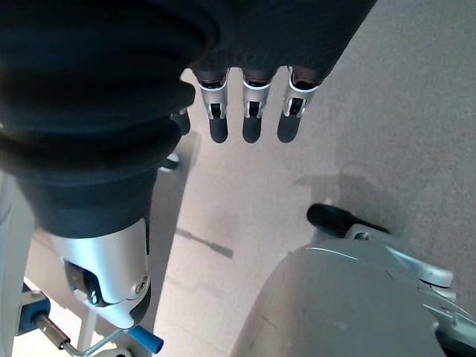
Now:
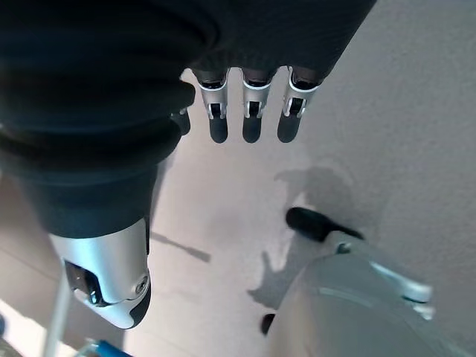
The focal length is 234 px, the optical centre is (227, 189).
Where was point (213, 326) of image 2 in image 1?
[236, 320]
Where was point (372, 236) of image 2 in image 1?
[401, 233]
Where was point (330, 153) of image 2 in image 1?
[353, 148]
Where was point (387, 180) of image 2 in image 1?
[415, 174]
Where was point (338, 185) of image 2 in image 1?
[362, 181]
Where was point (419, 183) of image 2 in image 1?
[449, 176]
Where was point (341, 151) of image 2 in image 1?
[364, 146]
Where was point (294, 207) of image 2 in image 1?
[315, 203]
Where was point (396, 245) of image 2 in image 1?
[426, 241]
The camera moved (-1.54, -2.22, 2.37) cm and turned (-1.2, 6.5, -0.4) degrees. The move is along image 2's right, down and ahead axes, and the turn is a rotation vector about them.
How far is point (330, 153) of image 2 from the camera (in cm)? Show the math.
Match in image 1: (353, 148)
Lens distortion: small
Corrected for the turn = (353, 148) rotated by (1.2, -6.5, 0.4) degrees = (321, 146)
Disparity in x = 321 - 330 = -9 px, too small to triangulate
Depth by eye ≈ 62.4 cm
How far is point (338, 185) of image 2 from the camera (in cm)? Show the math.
Match in image 1: (362, 181)
Lens distortion: small
Corrected for the turn = (362, 181) rotated by (1.2, -6.5, 0.4) degrees = (329, 177)
Disparity in x = 329 - 338 = -9 px, too small to triangulate
Depth by eye ≈ 61.5 cm
